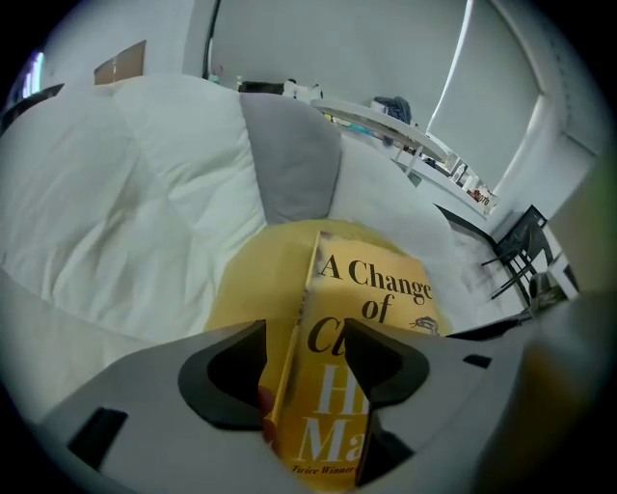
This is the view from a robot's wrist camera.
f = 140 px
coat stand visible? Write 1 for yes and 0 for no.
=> 0
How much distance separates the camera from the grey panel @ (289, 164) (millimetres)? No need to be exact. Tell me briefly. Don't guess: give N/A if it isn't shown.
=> Roughly 253mm from the viewpoint.
